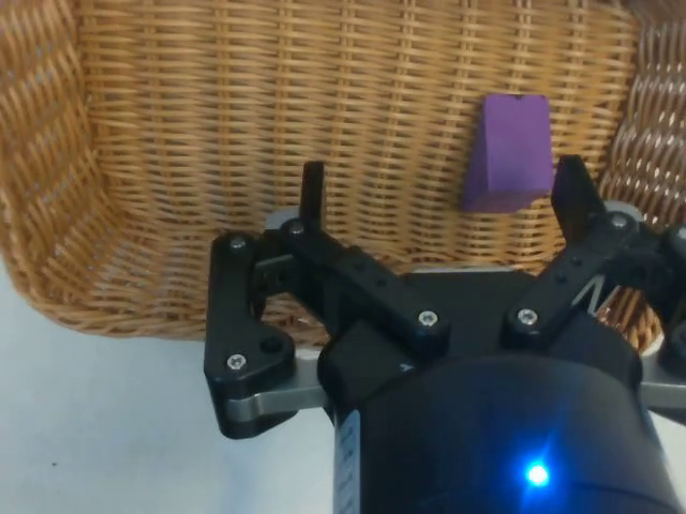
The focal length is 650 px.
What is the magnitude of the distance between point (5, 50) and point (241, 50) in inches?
3.53

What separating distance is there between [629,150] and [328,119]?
136mm

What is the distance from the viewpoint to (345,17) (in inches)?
10.64

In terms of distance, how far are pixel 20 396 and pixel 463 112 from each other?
1.052 feet

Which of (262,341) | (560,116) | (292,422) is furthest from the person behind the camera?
(292,422)

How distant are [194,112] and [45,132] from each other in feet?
0.20

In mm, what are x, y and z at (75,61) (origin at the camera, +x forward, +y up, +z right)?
(276, 87, -113)

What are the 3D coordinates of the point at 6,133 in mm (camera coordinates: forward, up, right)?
(255, 52, -131)

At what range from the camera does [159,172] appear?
30.9 centimetres

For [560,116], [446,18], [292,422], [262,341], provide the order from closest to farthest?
[262,341], [446,18], [560,116], [292,422]

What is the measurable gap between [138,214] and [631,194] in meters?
0.23

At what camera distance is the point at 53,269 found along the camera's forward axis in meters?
0.30

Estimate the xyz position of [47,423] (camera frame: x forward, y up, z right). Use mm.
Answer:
(426, -101, -192)

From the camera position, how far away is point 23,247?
279mm

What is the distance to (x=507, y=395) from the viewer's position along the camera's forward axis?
110 millimetres

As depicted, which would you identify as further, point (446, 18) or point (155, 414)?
point (155, 414)

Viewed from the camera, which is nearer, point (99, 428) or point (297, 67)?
point (297, 67)

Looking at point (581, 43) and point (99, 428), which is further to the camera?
point (99, 428)

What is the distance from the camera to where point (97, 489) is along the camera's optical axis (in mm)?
460

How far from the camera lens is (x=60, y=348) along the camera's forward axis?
0.39 m

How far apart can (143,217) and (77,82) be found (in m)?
0.07

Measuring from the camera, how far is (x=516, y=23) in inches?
10.69

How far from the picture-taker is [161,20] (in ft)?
0.89
